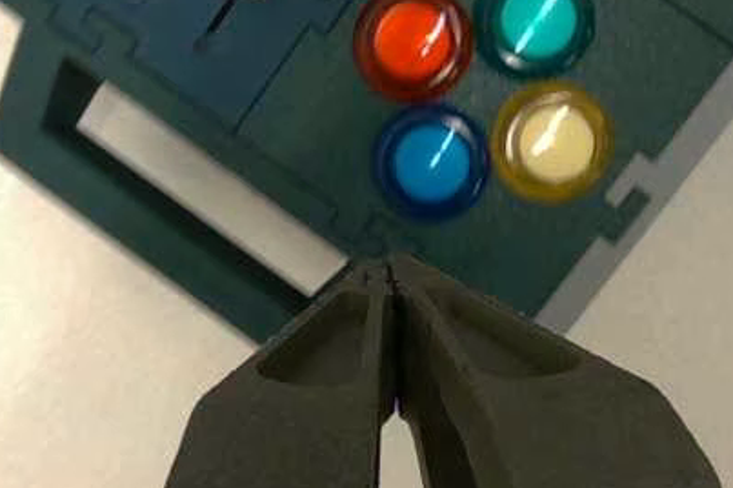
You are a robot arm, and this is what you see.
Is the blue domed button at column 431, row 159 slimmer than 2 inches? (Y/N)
Y
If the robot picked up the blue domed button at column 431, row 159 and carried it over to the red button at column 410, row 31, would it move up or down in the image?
up
